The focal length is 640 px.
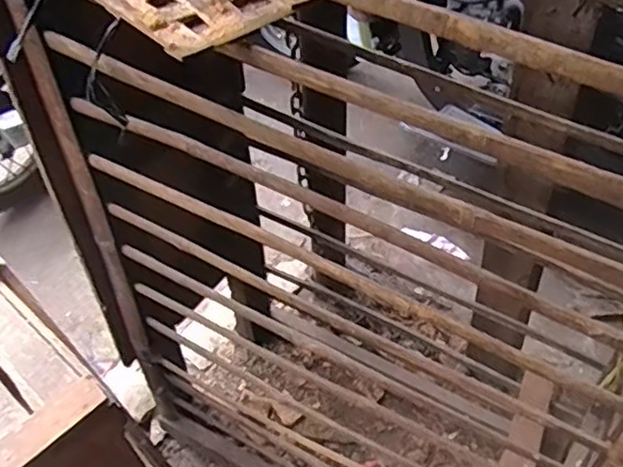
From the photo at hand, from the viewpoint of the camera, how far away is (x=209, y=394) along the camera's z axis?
1.565 metres

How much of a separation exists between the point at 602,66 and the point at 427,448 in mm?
1232

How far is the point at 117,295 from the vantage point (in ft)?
3.867

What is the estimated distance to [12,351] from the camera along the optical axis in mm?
1066

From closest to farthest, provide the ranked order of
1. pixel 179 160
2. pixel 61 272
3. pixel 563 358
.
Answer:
1. pixel 179 160
2. pixel 563 358
3. pixel 61 272

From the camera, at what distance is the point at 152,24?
24.07 inches

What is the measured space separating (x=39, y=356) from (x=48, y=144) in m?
0.342

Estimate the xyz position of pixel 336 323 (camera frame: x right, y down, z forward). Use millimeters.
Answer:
(67, 229, 1659)

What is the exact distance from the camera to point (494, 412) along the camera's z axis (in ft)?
5.015

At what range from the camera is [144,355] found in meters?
1.319

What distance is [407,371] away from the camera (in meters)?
1.590

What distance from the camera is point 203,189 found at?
4.188 ft

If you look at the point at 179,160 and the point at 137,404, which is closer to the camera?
the point at 179,160

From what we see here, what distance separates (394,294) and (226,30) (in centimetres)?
36.4

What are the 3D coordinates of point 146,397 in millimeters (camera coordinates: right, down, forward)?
(-385, 385, 1584)

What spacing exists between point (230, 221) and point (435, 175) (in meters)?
0.376

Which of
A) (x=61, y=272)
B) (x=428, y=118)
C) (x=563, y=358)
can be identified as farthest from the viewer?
(x=61, y=272)

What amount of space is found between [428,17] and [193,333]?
1.305 m

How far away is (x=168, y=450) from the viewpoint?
1549 mm

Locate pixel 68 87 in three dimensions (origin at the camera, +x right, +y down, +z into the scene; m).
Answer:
(-0.314, -0.190, 0.857)

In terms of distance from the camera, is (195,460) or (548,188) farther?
(195,460)

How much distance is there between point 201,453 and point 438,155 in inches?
45.98

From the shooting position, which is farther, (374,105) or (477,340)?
(477,340)
